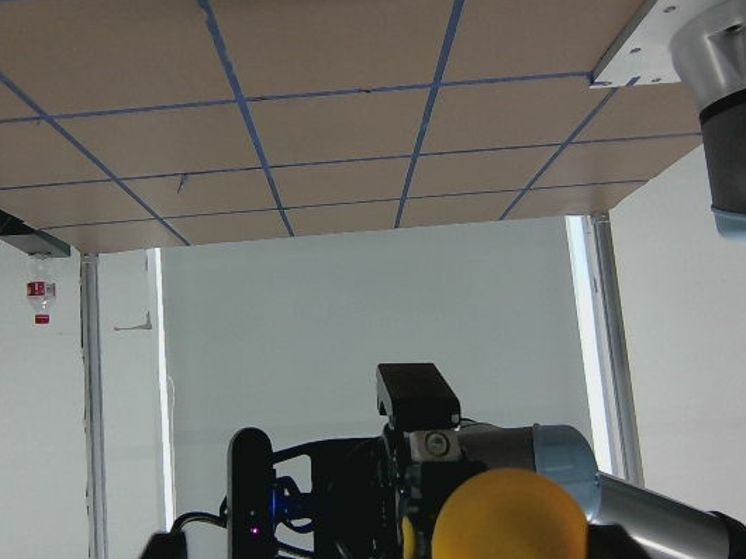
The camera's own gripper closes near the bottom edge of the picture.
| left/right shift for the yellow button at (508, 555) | right 2.9 cm |
